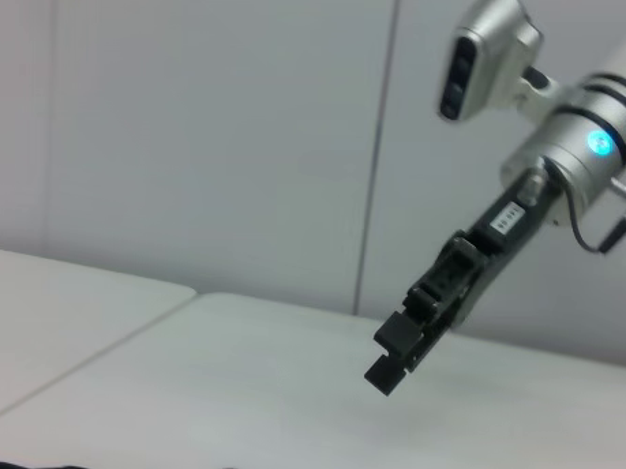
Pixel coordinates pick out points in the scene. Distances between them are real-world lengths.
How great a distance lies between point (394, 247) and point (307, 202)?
105 mm

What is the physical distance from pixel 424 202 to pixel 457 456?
0.34 meters

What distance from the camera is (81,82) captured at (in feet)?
3.05

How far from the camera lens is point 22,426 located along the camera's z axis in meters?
0.56

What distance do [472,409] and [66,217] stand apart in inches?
21.15

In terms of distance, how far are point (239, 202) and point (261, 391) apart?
0.30 m

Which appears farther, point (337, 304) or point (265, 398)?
point (337, 304)

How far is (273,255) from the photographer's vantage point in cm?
92.1

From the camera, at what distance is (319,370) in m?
0.72

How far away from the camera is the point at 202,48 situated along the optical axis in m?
0.89

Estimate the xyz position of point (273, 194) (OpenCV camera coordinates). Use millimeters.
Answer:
(-43, -44, 907)

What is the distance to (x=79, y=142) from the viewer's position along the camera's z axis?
37.26 inches

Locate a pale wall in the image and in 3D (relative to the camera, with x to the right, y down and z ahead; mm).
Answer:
(183,107), at (-143, -141, 910)

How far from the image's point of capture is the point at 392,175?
87.2 centimetres

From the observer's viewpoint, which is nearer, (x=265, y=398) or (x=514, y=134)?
(x=265, y=398)

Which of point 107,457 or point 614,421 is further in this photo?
point 614,421

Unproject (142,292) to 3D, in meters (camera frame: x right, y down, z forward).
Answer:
(-0.183, 0.062, 0.884)

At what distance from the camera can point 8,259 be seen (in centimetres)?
95.0
